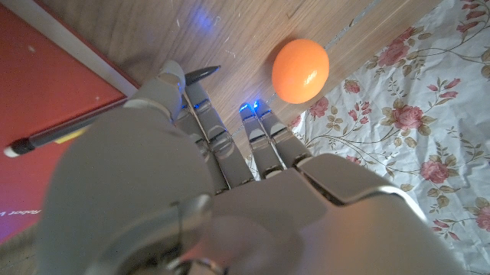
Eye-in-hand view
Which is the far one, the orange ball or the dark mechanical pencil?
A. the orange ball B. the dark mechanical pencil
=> A
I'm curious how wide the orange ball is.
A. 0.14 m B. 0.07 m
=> B
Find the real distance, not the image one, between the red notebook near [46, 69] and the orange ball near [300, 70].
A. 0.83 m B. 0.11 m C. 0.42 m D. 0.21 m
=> D
